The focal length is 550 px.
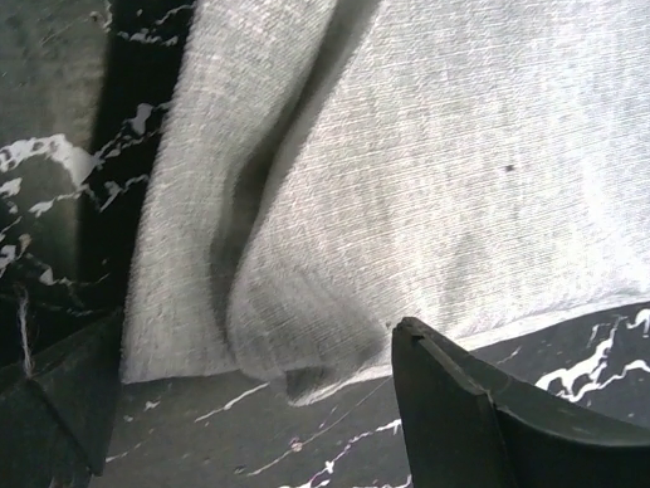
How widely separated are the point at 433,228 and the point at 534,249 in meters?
0.05

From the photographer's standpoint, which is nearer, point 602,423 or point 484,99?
point 602,423

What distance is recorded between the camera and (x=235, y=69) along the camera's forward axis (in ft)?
0.42

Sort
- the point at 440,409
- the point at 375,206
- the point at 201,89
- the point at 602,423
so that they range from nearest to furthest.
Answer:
the point at 602,423
the point at 440,409
the point at 201,89
the point at 375,206

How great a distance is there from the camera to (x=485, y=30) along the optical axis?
17.0 cm

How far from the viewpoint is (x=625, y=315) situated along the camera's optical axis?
266 millimetres

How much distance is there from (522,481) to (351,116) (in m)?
0.11

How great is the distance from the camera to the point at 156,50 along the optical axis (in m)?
0.14

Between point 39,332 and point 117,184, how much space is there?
0.146ft

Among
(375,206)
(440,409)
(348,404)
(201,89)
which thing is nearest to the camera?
(440,409)

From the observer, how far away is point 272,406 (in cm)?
17.8

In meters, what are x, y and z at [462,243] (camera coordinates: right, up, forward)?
(0.046, 0.000, 0.188)

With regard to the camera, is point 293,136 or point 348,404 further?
point 348,404

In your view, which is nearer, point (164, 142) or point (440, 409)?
point (440, 409)

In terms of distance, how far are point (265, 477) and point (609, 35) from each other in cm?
19.3

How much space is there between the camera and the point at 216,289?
0.487ft

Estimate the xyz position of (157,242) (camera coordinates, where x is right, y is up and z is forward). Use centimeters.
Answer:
(-4.2, 0.0, 13.3)

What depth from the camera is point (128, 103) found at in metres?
0.14

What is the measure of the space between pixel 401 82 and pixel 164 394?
115 mm

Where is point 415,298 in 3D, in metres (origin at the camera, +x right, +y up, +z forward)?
(0.030, -0.018, 0.184)

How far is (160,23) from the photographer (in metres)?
0.14

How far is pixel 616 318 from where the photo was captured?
26.2 centimetres

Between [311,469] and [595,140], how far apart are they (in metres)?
0.16
